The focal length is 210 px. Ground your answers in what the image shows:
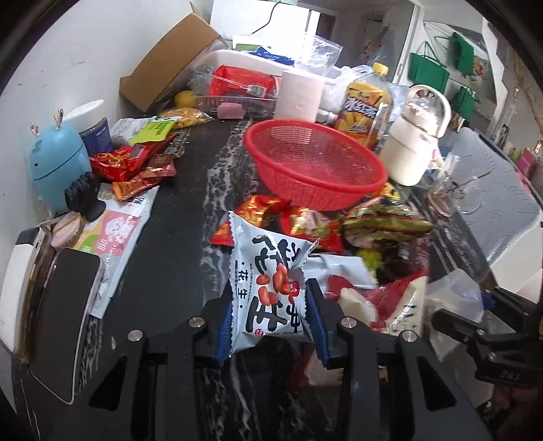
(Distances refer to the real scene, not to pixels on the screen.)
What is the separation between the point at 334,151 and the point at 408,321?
0.269m

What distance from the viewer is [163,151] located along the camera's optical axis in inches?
11.07

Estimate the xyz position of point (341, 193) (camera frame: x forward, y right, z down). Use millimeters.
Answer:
(181, 65, -33)

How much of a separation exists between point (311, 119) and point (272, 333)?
1.117ft

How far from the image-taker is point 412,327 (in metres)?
0.096

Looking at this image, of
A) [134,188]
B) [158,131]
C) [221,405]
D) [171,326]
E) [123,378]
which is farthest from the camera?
[158,131]

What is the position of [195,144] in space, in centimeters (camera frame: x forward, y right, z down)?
(30.5, -12.2, -14.0)

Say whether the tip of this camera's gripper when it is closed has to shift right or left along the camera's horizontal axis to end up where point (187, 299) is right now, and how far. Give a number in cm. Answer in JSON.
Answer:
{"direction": "left", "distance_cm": 6.5}

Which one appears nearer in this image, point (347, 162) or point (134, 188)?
point (134, 188)

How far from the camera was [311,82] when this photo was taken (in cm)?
26.6

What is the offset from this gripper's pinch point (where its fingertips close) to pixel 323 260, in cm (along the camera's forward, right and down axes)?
(2.4, 4.1, -1.2)

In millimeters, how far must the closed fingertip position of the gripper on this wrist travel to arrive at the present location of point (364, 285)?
80

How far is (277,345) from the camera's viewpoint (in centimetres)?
13.7

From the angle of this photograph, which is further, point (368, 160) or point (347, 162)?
point (347, 162)

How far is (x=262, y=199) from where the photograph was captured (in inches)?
7.78

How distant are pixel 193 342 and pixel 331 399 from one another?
0.395ft

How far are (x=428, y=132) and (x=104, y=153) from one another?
0.494 m

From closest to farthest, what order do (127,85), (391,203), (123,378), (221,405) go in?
(123,378)
(221,405)
(391,203)
(127,85)

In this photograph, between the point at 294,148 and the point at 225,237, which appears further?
the point at 294,148

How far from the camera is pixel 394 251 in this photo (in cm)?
19.0

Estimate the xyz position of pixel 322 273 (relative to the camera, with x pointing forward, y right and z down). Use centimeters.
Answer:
(14.6, 3.8, 3.1)

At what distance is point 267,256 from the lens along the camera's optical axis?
0.346ft

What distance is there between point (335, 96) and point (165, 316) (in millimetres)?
590

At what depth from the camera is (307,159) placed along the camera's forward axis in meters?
0.313

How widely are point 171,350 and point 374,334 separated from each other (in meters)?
0.079

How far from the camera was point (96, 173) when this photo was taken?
7.62 inches

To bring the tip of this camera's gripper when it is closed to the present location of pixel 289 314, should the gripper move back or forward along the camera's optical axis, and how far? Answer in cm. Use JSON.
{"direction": "back", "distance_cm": 3.2}
